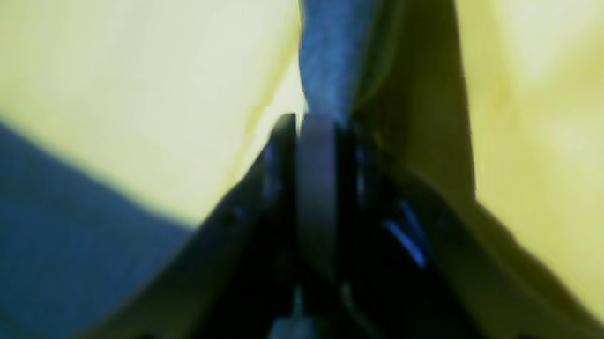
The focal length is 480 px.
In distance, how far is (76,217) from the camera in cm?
22.9

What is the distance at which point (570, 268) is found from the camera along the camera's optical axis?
0.146 meters

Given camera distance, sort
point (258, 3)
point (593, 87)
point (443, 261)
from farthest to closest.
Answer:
point (258, 3) > point (593, 87) > point (443, 261)

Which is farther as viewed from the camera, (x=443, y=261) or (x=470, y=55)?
(x=470, y=55)

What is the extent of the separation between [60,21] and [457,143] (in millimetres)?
224

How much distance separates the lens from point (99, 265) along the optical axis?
8.55 inches

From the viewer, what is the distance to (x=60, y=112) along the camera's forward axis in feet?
0.828

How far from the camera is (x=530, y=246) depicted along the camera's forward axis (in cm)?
15.1

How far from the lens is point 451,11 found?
0.589 feet

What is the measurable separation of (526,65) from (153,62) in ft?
0.542

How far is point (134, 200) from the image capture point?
22.0 centimetres

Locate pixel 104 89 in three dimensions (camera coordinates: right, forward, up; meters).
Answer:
(-0.097, 0.244, 0.039)

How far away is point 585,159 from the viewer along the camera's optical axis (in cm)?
15.1

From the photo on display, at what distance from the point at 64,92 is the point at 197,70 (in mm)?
81

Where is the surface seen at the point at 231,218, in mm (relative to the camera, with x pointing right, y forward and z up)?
(-12, 87, -9)

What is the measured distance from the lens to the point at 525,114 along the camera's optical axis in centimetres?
16.1

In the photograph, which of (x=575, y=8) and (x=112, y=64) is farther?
(x=112, y=64)

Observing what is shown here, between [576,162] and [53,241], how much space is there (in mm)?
217

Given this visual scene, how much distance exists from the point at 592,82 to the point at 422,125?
0.188 feet

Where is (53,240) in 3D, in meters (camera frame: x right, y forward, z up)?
(-0.112, 0.225, -0.032)

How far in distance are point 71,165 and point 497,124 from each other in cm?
19.5

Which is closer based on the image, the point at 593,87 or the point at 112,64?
the point at 593,87

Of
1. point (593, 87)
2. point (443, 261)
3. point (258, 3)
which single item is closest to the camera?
point (443, 261)
